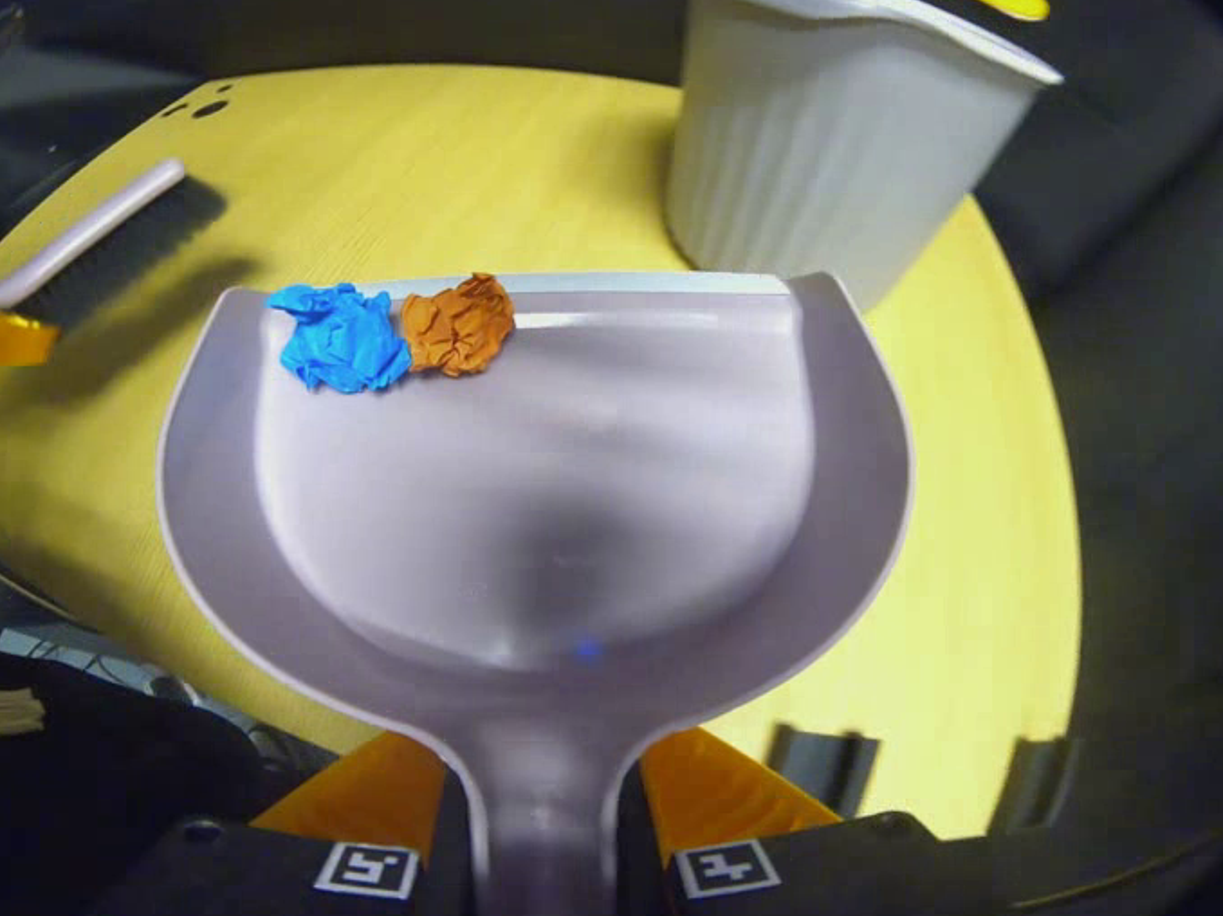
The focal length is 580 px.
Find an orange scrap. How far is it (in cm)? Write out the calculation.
Position in the image: (453, 323)
Edges: (406, 341), (511, 314)
Apparent size = √((511 - 406)² + (341 - 314)²) = 108 px
Actual size ≈ 3.5 cm
Depth = focal length × actual size / apparent size = 580 × 3.5 / 108 = 18.8 cm
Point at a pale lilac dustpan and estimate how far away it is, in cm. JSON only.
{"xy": [534, 552], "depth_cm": 15.5}
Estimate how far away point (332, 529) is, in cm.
16.1
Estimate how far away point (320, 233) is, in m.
0.300
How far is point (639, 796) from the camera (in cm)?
8.9
